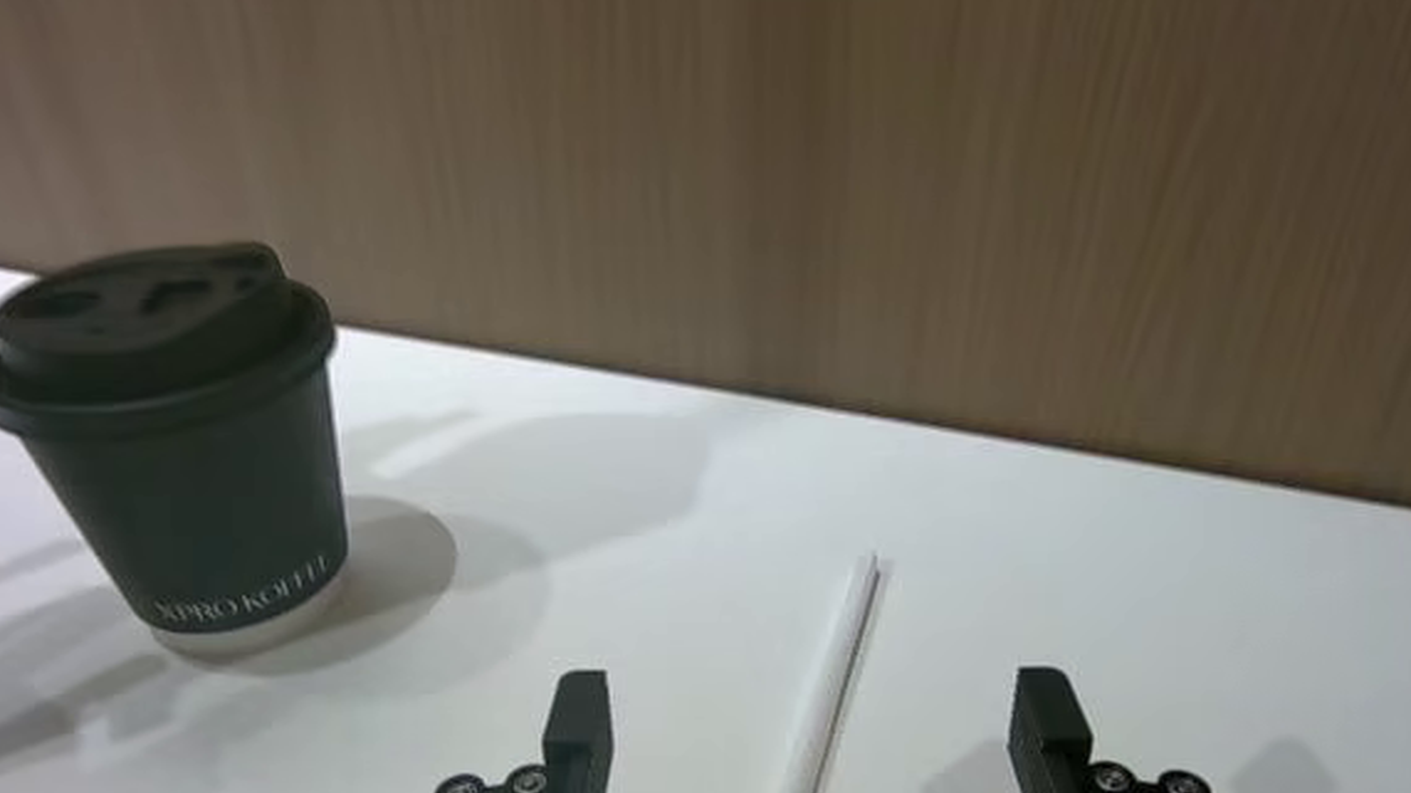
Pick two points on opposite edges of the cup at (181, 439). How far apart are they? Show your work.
True size ≈ 9.1 cm
Opposite edges: (74, 522), (333, 324)
Apparent size = √((333 - 74)² + (522 - 324)²) = 326 px
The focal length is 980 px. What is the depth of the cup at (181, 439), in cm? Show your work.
Depth = focal length · true size / apparent size = 980 · 9.1 / 326 = 27.4 cm
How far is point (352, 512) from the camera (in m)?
0.376
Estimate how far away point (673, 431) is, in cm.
42.4
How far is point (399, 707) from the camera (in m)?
0.297
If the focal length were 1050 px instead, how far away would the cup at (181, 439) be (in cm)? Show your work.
Depth = focal length · true size / apparent size = 1050 · 9.1 / 326 = 29.3 cm
